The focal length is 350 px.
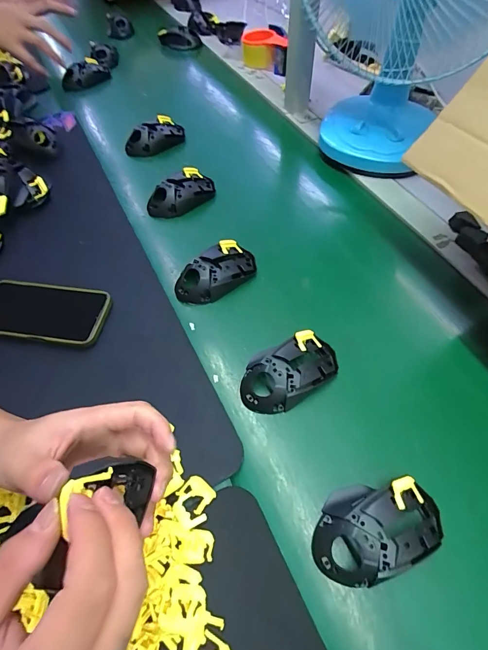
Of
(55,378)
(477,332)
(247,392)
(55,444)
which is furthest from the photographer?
(477,332)

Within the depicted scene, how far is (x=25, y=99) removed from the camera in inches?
28.52

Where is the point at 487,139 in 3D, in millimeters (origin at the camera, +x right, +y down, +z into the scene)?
(247, -188, 359)

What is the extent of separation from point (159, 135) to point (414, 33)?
1.382 feet

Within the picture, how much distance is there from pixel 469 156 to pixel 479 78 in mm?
92

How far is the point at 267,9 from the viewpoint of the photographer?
96.9 cm

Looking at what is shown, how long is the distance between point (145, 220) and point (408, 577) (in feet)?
2.914

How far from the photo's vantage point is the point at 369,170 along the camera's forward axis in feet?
1.956

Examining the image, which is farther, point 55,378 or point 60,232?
point 60,232

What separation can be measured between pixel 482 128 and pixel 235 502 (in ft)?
1.471

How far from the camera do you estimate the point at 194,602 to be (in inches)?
11.34

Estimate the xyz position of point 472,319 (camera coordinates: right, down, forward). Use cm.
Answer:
(31.2, -0.7, 48.6)

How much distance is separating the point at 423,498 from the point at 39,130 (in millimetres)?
774

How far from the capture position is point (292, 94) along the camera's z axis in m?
0.713

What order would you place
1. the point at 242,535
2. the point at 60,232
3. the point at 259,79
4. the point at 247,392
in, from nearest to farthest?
the point at 242,535 → the point at 247,392 → the point at 60,232 → the point at 259,79

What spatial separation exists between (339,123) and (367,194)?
0.455ft

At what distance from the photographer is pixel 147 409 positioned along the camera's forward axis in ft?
0.850

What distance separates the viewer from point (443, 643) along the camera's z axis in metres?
0.299

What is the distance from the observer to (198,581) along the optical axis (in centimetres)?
29.8

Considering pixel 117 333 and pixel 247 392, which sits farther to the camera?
pixel 117 333

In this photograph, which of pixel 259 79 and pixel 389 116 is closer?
pixel 389 116

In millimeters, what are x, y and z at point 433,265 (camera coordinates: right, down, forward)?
(277, -87, 518)

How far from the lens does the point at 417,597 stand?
1.064 feet
